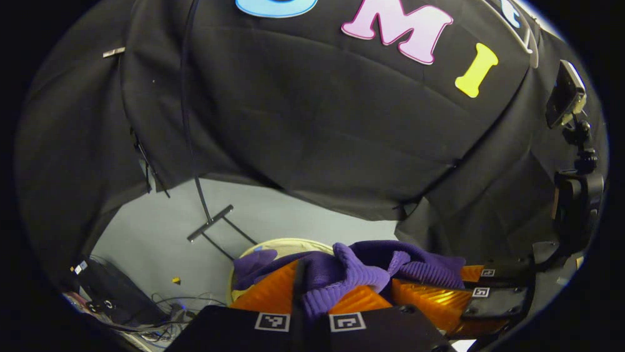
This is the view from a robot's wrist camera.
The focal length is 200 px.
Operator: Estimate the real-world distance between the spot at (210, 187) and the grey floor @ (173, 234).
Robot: 13.8 in
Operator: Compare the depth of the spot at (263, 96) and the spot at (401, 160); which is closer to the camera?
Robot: The spot at (263, 96)
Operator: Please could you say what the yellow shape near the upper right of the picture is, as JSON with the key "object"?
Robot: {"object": "letter I"}
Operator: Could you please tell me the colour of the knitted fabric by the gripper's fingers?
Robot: The knitted fabric is purple.
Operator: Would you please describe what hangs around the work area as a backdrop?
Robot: Plain black fabric hangs around the work area.
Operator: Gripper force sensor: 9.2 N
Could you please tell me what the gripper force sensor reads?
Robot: The gripper force sensor reads 9.2 N.
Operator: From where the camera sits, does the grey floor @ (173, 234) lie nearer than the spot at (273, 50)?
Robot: No
